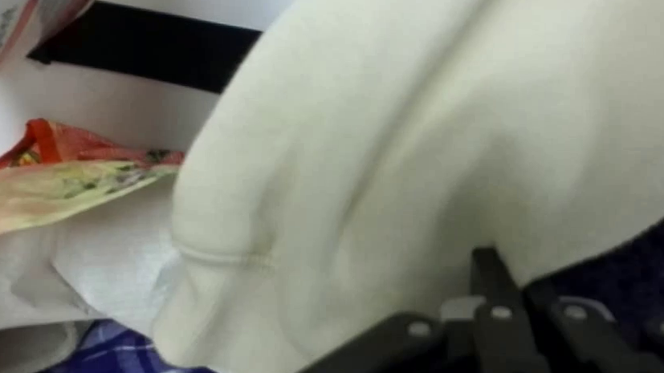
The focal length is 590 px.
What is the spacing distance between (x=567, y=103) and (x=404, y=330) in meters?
0.07

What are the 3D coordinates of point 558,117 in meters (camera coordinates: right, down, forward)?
(0.057, -0.018, 0.145)

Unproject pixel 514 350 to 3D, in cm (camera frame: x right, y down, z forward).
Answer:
(3.4, 3.0, 10.5)

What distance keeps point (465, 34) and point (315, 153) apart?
4.9 centimetres

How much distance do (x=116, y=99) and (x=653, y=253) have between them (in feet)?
0.98

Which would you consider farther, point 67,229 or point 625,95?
point 67,229

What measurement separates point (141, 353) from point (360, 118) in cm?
20.8

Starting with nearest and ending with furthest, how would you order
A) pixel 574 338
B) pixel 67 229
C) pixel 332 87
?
pixel 574 338, pixel 332 87, pixel 67 229

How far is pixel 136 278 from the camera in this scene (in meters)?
0.28

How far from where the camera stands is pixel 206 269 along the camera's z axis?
17.8 centimetres

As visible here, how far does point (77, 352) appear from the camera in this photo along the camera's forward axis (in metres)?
0.31

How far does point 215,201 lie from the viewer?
0.549 ft

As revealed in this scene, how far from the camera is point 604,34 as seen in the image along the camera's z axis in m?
0.14

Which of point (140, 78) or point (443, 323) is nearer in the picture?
point (443, 323)

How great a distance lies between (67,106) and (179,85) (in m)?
0.07

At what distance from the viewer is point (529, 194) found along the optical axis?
0.15 m

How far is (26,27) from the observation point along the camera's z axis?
0.20 m

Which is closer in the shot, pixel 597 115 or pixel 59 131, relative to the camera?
pixel 597 115

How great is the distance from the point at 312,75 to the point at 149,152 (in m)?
0.24

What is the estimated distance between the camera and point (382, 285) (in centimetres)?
17.2

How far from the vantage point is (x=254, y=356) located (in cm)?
19.7

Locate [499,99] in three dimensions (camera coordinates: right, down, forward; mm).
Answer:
(43, -22, 148)

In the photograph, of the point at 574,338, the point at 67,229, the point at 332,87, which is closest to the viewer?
the point at 574,338
